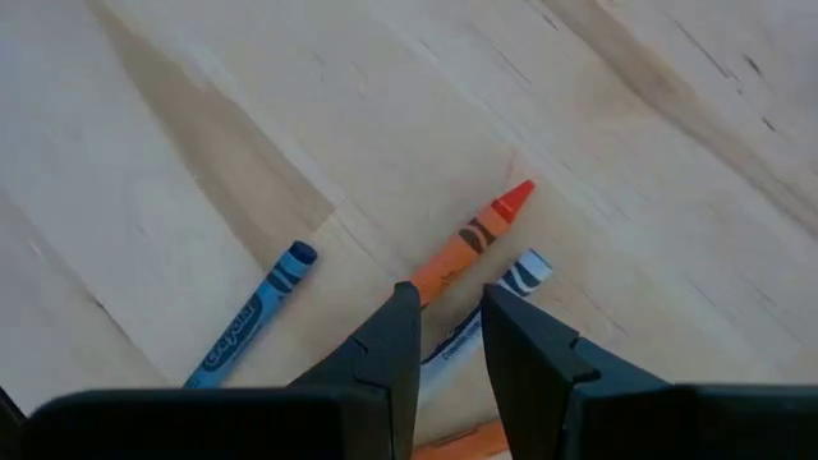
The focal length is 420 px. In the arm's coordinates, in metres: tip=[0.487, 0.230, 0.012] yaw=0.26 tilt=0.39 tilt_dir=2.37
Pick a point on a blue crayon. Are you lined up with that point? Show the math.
Blue crayon: pixel (254, 314)
Spot straight below the gripper: (461, 293)
Gap right in the image ≈ -0.061 m
Gap up in the image ≈ -0.008 m
Image right, in the arm's axes = (cos(yaw), sin(yaw)) = (cos(0.26), sin(0.26)) = (0.966, 0.257)
Image up, in the arm's axes = (-sin(yaw), cos(yaw)) = (-0.257, 0.966)
Move = gap right * image right + gap up * image up = -0.061 * (0.966, 0.257) + (-0.008) * (-0.257, 0.966) = (-0.057, -0.023) m
Goal = tip + move = (0.487, 0.230) + (-0.057, -0.023) = (0.430, 0.207) m
Length of the move = sqrt((-0.057)^2 + (-0.023)^2) = 0.061 m
Lined up (within 0.02 m)? 0.061 >= 0.02, so no
